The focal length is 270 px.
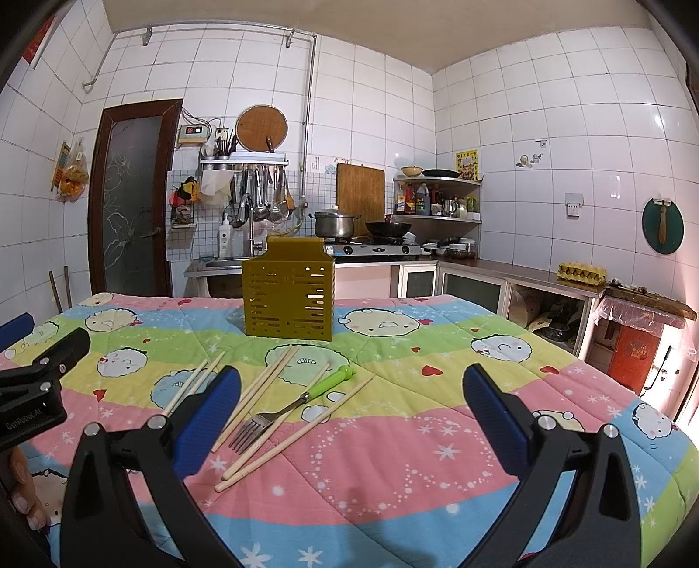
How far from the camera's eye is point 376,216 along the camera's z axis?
211.6cm

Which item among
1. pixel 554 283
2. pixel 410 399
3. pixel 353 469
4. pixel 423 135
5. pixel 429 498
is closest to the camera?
pixel 429 498

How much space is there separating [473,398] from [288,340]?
14.64 inches

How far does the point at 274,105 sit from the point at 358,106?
0.72 m

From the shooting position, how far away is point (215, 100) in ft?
4.45

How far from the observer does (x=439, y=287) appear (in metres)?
1.77

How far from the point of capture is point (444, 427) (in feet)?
0.72

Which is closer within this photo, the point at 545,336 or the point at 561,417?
the point at 561,417

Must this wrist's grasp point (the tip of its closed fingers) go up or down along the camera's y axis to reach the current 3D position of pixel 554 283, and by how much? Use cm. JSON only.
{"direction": "up", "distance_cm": 5.4}

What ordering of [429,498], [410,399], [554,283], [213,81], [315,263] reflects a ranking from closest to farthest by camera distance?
[429,498] < [410,399] < [315,263] < [554,283] < [213,81]

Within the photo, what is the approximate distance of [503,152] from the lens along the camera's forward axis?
5.600 feet

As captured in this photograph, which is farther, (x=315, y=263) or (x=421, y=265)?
(x=421, y=265)

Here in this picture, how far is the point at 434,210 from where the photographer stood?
6.835 ft

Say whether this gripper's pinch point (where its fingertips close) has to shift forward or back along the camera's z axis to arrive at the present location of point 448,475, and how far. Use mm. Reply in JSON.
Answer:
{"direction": "forward", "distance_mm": 32}

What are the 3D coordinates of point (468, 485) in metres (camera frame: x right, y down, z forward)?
(0.089, 0.149, 0.147)

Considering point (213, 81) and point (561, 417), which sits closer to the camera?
point (561, 417)

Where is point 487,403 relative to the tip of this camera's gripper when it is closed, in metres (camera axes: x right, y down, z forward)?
(0.049, 0.006, -0.047)

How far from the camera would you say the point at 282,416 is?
241 mm

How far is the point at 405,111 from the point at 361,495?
268.5 cm

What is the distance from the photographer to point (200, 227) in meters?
1.53

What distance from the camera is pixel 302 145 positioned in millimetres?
1736

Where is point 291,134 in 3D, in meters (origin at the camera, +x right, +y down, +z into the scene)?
(-0.422, -1.091, 1.682)

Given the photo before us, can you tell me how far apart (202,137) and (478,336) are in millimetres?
1839

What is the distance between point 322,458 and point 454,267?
1630 mm

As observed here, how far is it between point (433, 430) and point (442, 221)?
92.37 inches

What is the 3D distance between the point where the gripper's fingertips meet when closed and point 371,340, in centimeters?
30.4

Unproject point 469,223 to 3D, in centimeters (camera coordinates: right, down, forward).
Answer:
(102.8, -54.4, 212.7)
